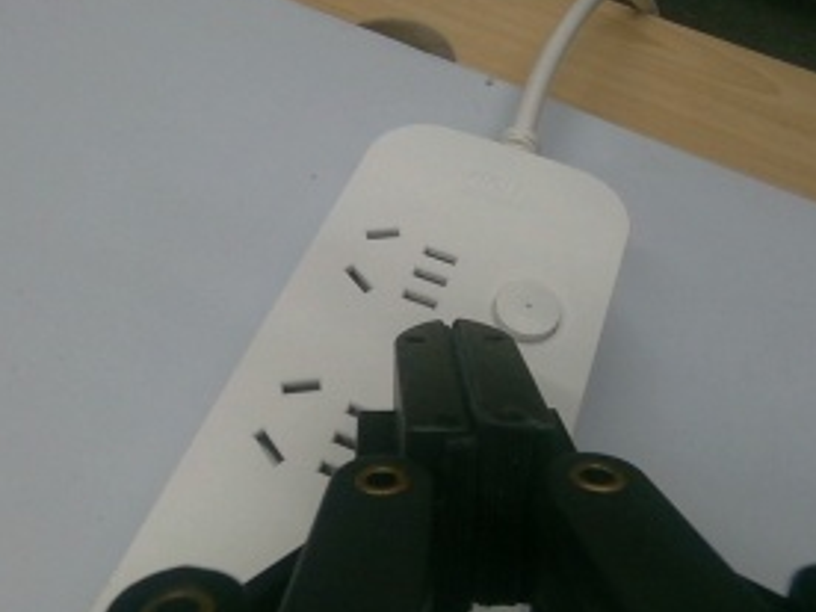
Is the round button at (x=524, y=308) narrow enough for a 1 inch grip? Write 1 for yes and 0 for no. 1
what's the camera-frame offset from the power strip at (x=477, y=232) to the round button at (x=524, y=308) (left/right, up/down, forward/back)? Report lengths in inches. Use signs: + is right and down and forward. (+0.3, +0.7, -0.4)
